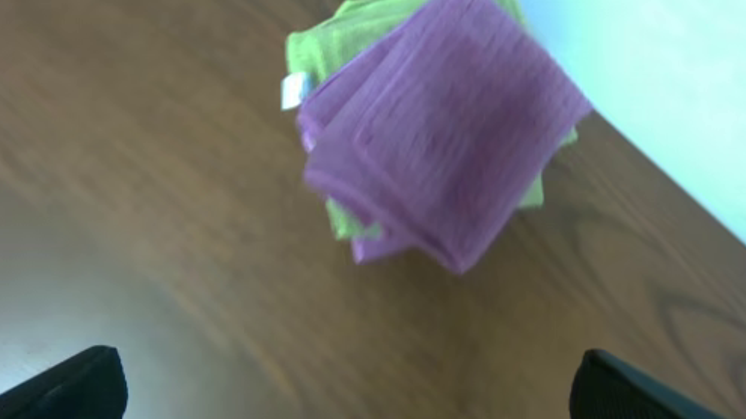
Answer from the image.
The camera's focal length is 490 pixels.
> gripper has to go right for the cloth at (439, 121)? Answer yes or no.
Yes
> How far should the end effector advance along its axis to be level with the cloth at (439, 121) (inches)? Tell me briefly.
The approach-axis offset between the TCP and the cloth at (439, 121) is 8 in.
